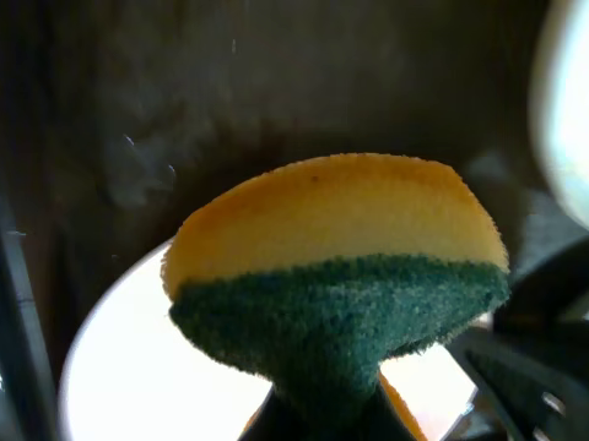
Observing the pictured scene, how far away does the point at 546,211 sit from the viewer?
18.2 centimetres

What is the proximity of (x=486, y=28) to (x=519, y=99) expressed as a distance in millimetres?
34

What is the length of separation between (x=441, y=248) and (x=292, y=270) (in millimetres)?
26

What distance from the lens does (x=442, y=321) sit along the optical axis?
7.1 cm

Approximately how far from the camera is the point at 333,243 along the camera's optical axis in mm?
66

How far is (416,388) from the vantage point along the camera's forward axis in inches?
8.26

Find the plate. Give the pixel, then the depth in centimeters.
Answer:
(122,366), 16.9 centimeters

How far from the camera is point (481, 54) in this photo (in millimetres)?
147

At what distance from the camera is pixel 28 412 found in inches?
6.88

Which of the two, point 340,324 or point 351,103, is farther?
point 351,103

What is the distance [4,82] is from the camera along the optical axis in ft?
0.41

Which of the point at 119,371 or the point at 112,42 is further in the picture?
the point at 119,371

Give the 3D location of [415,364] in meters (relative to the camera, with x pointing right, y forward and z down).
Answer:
(0.063, 0.202, 0.075)

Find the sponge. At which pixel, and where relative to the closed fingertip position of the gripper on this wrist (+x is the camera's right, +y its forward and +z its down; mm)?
[336, 270], offset (-1, -31, -26)

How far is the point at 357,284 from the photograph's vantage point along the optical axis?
63mm

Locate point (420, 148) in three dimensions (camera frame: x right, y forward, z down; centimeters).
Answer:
(5.1, 15.8, -2.9)

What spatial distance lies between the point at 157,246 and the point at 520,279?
175 mm

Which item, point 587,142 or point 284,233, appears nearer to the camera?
point 284,233

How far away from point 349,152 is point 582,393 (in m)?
0.12
